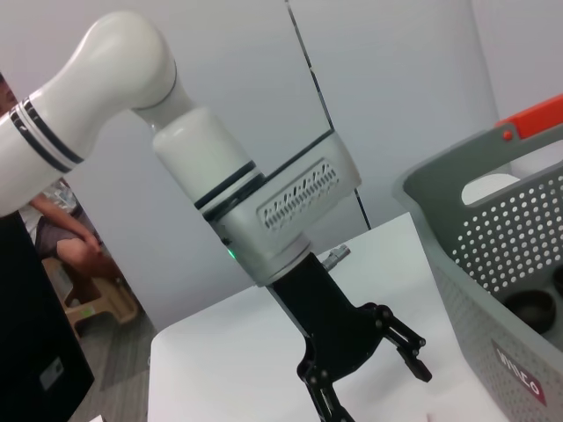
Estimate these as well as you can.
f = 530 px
### 0.3 meters: is the bin at 493,255 farther than that from the camera? True or false?
True

### Depth-wise, which is further back, the spot at 100,388 or the spot at 288,396?
spot at 100,388

### how far between the spot at 522,405 and the bin at 493,255
Give it in metres.
0.179

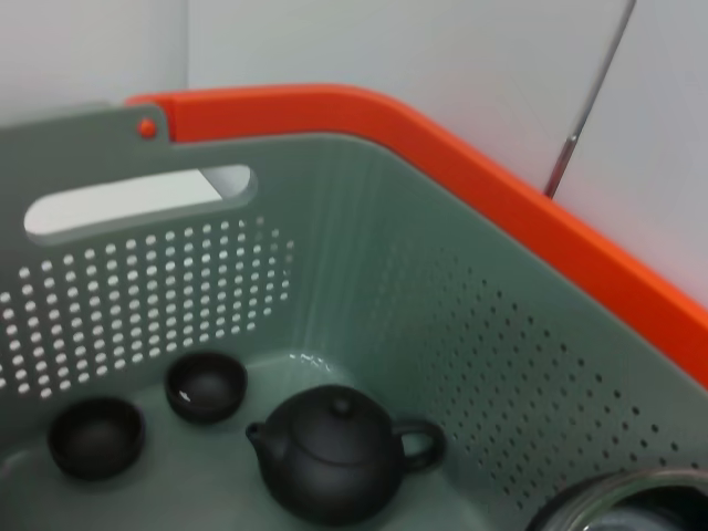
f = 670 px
### 0.2 meters: is the black teapot at 334,450 farther than that from the camera? True or false?
True

### Depth-wise, which is further back, the spot at 430,280 or the spot at 641,231?
spot at 430,280

### how far between the black teapot at 334,450 and the spot at 94,315
Give it in metres.
0.143

